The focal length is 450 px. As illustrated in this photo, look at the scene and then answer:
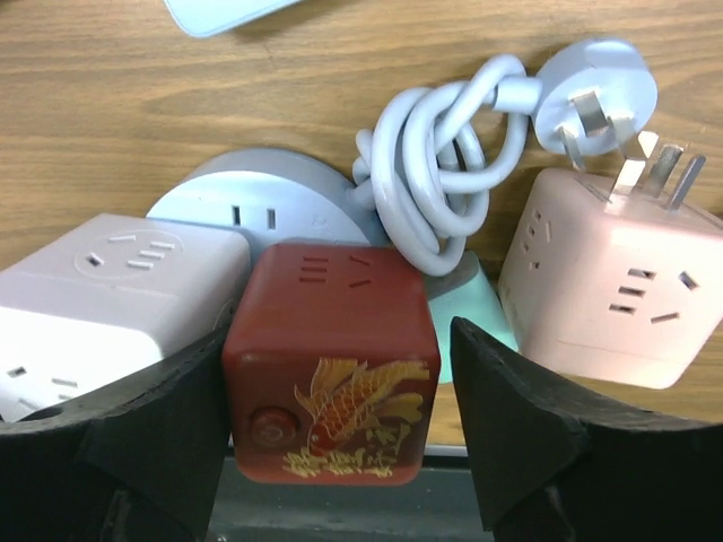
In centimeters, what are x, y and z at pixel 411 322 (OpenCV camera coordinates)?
(1.3, 1.3, 11.8)

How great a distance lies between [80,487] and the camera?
6.5 cm

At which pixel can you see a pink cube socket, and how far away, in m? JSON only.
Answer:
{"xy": [616, 288], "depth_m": 0.133}

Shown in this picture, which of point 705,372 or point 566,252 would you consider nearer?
point 566,252

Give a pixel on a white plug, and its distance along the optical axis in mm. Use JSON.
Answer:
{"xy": [593, 96], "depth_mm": 136}

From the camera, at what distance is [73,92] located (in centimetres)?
16.8

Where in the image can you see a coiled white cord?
(435, 169)

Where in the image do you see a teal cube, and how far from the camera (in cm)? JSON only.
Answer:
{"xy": [480, 311], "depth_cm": 17.7}

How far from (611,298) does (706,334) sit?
3.6 centimetres

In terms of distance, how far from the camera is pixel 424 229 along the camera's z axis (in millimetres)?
144

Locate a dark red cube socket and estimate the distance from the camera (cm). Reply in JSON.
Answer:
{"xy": [328, 361], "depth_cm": 10.9}

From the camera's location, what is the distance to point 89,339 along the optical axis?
0.11m

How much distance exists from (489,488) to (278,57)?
0.15 meters

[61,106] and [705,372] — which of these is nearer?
[61,106]

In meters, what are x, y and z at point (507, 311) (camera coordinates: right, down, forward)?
(0.057, 0.015, 0.175)

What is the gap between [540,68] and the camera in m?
0.16

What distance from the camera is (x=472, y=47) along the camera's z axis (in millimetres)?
155

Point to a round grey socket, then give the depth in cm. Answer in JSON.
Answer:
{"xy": [266, 186], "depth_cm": 14.9}

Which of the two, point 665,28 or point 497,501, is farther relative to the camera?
point 665,28

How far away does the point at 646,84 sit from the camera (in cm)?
13.4

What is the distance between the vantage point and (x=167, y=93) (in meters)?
0.17

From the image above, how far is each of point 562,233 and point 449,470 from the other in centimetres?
17.5

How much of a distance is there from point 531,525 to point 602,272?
79mm
